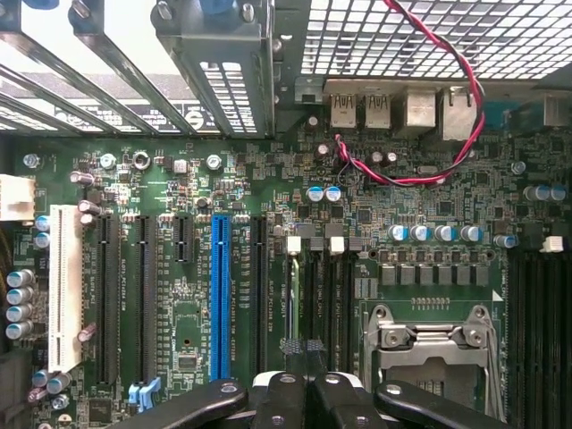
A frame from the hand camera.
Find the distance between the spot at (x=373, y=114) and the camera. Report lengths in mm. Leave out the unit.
183

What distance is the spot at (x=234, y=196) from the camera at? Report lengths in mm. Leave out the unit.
197

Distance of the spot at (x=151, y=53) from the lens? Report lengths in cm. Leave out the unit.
10.0

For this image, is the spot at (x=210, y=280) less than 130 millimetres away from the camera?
nope

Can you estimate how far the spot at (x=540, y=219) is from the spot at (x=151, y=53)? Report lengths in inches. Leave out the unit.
8.5

